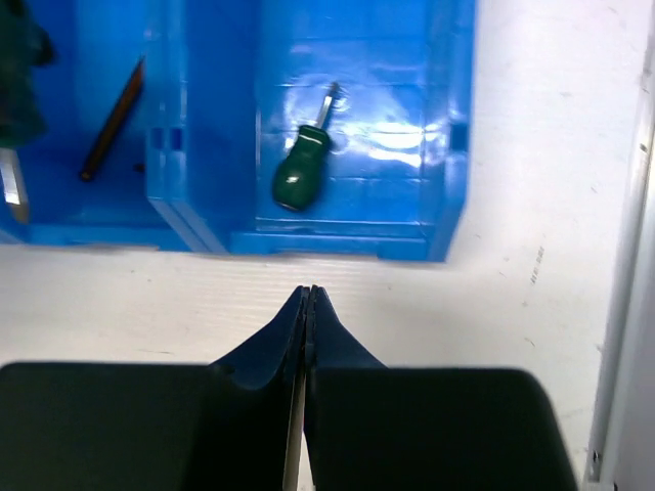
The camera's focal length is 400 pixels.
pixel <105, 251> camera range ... 339 mm
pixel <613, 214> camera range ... 282 mm
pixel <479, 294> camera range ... 300 mm
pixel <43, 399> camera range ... 32 mm
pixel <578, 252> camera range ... 288 mm
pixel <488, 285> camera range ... 299 mm
